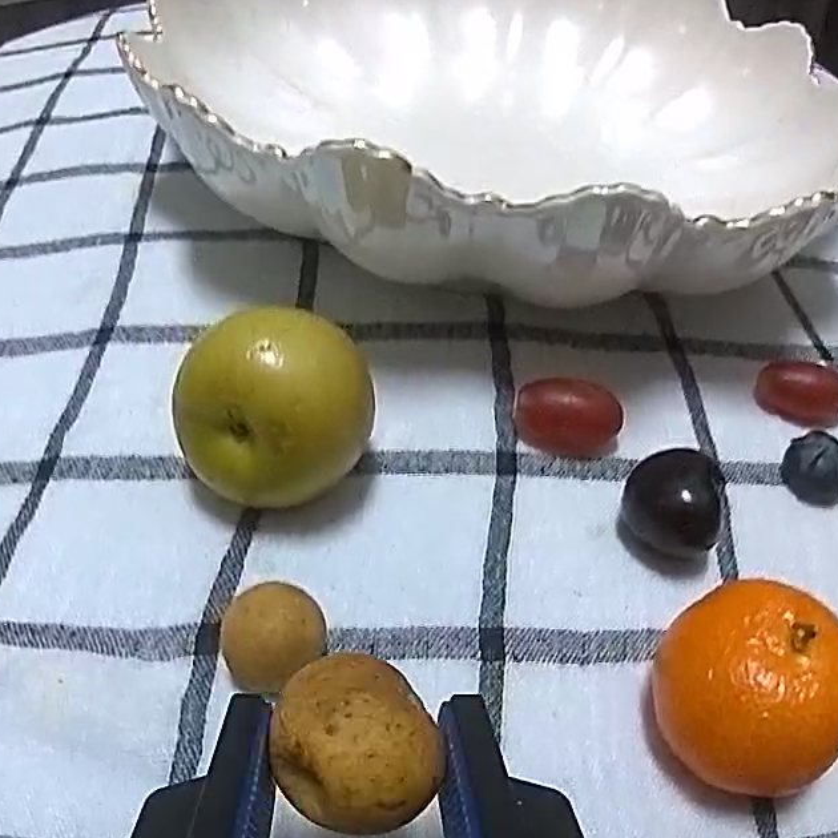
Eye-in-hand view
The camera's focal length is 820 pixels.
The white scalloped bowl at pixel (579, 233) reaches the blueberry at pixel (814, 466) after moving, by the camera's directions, 73mm to the right, 55mm down and 16mm forward.
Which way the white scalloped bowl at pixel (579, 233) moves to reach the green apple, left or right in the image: left.
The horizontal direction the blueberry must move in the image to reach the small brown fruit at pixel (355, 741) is left.
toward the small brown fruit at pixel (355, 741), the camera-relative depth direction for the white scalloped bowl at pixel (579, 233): closer
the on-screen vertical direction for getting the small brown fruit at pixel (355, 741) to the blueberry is up
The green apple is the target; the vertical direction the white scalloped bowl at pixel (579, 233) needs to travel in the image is down.
